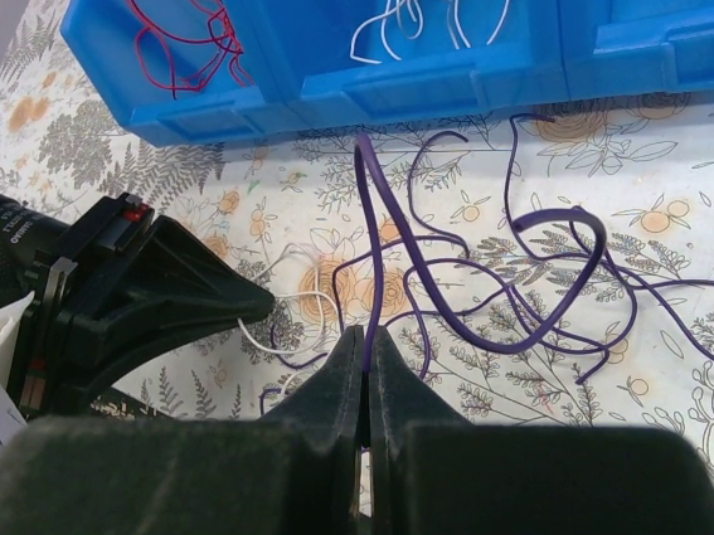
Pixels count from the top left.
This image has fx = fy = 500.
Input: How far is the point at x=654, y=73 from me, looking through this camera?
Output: Depth: 20.6 cm.
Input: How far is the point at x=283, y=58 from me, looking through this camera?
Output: Depth: 26.9 cm.
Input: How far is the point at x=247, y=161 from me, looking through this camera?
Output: Depth: 37.1 cm.
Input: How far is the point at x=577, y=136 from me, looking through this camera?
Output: Depth: 25.4 cm.
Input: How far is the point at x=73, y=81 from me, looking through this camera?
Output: Depth: 54.7 cm.
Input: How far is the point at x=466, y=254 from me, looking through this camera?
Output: Depth: 26.5 cm.
